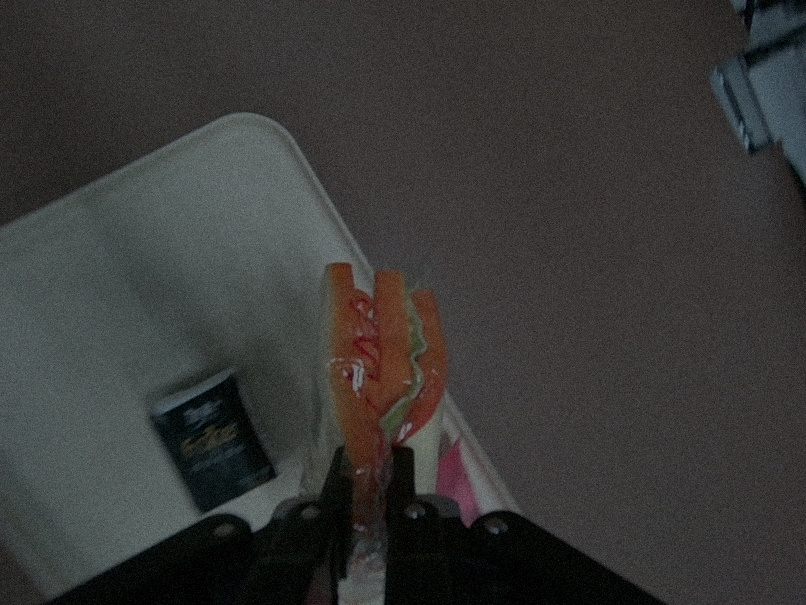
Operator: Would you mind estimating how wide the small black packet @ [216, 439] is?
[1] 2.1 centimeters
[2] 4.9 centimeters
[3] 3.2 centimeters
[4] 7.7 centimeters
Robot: [2]
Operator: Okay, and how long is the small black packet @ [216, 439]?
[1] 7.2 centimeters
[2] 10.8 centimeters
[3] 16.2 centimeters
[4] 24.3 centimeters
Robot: [1]
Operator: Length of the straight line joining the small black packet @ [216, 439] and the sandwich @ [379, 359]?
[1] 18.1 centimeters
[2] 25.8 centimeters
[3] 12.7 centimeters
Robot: [1]
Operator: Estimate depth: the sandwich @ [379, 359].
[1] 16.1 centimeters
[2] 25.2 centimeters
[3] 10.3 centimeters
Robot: [1]
